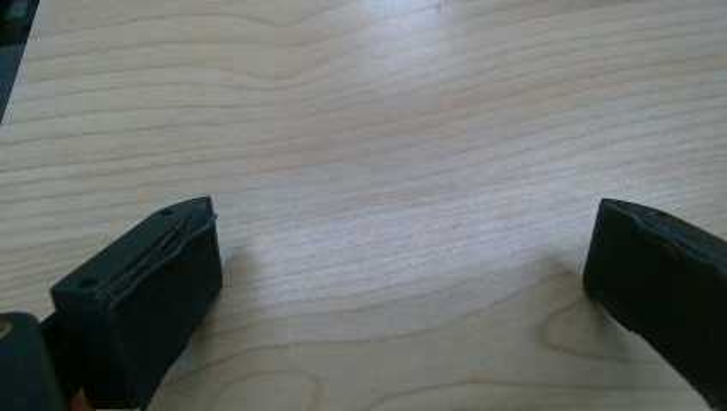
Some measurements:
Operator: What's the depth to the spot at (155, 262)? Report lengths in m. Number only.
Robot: 0.064
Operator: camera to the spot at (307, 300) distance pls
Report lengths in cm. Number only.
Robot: 9.5
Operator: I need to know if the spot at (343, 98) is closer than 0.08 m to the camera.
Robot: nope
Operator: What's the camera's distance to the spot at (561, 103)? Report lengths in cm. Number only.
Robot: 11.9
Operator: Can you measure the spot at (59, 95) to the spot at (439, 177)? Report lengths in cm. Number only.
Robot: 12.7
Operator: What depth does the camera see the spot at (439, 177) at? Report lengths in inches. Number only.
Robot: 4.3
